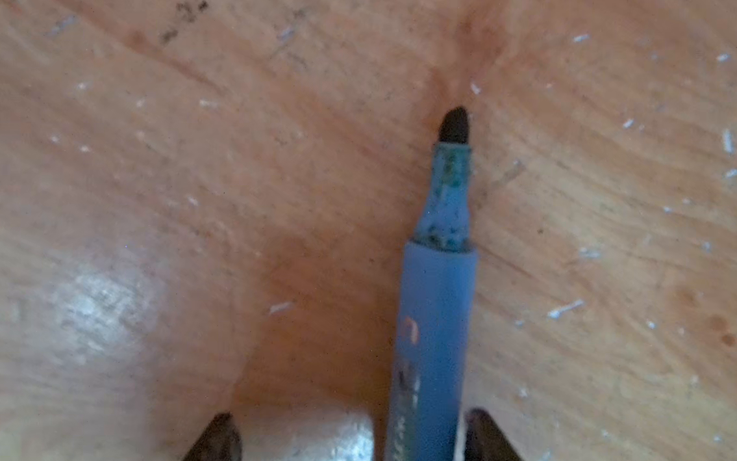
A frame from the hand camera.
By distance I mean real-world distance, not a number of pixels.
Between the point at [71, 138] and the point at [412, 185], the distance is 71mm.
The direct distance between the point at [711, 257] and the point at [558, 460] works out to 60mm.
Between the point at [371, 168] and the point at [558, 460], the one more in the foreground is the point at [371, 168].
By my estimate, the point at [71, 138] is 83mm from the camera.
